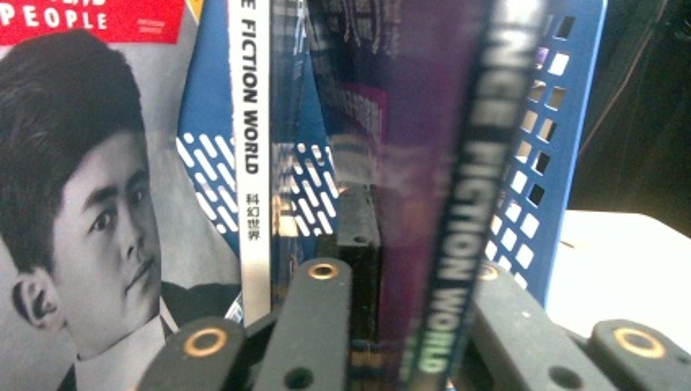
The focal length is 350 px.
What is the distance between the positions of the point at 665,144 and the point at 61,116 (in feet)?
5.949

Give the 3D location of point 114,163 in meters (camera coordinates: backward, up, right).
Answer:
(-0.168, 0.015, -0.111)

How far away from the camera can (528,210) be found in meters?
0.217

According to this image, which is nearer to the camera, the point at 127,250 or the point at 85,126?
the point at 85,126

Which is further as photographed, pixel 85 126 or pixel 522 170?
pixel 522 170

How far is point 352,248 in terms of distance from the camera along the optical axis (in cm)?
8.2

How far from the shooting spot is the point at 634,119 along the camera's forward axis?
1325 millimetres

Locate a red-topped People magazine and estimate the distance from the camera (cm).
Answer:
(90, 188), 15.0 cm

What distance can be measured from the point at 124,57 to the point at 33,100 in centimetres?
6.2

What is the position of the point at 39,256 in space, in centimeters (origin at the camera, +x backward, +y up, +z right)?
(-12.2, -2.2, -10.7)

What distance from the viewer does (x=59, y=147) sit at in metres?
0.131

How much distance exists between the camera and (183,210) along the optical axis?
245 millimetres

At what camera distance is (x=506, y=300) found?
0.065 metres

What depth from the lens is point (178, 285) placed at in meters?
0.225

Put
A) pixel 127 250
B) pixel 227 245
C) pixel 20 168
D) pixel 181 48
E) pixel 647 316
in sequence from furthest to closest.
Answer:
pixel 647 316, pixel 227 245, pixel 181 48, pixel 127 250, pixel 20 168

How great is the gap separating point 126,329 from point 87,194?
71mm

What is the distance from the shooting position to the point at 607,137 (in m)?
1.354

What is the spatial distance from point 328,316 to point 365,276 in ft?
0.083
